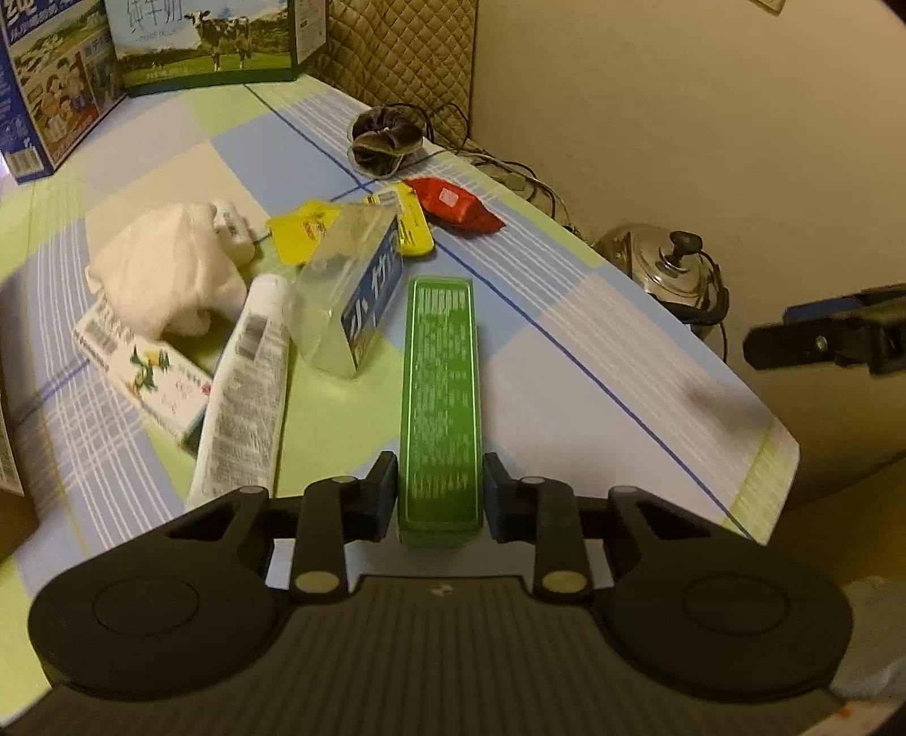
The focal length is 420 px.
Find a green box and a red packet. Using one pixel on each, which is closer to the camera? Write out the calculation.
Green box: pixel (440, 391), depth ≈ 16.1 cm
Red packet: pixel (459, 207), depth ≈ 26.5 cm
Depths: 16.1 < 26.5
Closer: green box
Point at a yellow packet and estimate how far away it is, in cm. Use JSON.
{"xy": [306, 230], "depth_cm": 25.1}
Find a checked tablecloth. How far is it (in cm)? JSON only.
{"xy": [595, 317], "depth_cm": 26.6}
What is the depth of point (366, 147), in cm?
29.3
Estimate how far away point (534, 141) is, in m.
0.80
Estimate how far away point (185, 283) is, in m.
0.18
